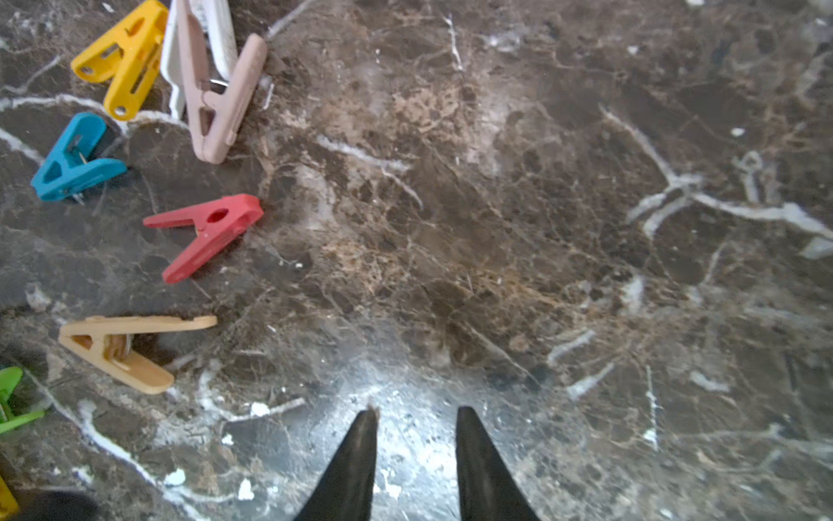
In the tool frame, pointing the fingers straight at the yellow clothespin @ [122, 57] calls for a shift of 15.2 cm left and 10.8 cm up.
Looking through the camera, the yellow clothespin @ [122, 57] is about 15.0 cm away.
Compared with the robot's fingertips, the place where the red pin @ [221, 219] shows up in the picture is higher.
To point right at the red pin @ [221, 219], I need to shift 9.5 cm left and 4.0 cm up.
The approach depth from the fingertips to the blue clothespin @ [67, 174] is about 8.5 cm.
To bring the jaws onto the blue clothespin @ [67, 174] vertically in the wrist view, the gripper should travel 5.8 cm up.
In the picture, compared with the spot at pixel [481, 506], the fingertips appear higher.
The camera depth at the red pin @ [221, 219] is 14.2 cm.
